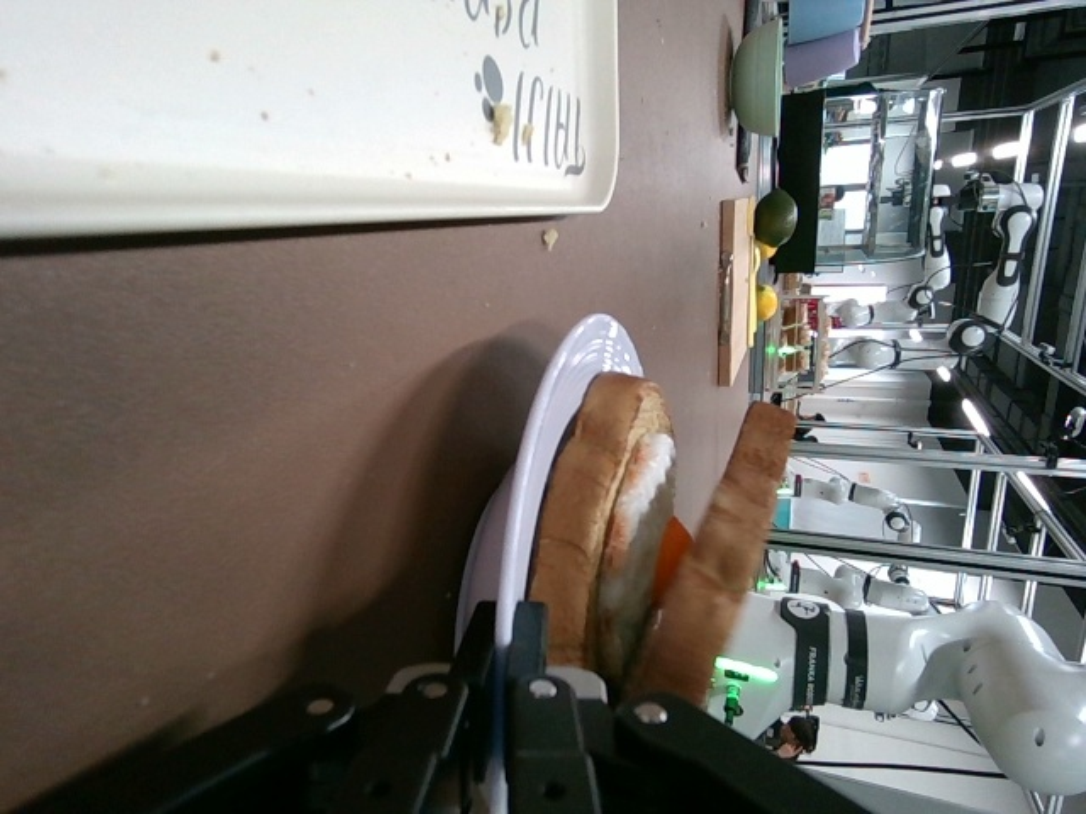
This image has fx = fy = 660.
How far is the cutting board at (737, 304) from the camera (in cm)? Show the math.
Actual size ≈ 24.5 cm
Edges: (737, 200), (737, 375)
Size in the image = 375 − 200 = 175 px
Distance from the camera = focal length × actual size / size in the image = 660 × 24.5 / 175 = 92.4 cm
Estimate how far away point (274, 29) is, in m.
0.120
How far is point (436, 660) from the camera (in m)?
0.193
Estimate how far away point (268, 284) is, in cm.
12.5
